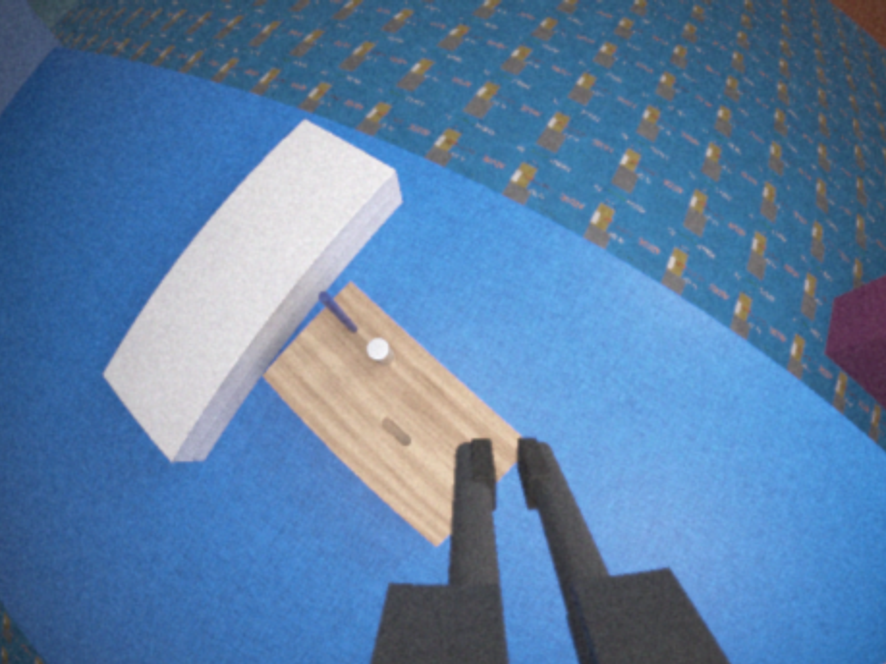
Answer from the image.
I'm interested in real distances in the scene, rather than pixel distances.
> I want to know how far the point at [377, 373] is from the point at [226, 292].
11.2 cm
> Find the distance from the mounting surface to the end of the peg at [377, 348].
2.3 cm
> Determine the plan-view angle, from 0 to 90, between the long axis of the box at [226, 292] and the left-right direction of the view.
53°
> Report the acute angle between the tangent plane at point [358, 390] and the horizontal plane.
0°
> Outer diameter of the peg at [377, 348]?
1.1 cm
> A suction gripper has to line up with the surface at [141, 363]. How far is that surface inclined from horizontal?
0°
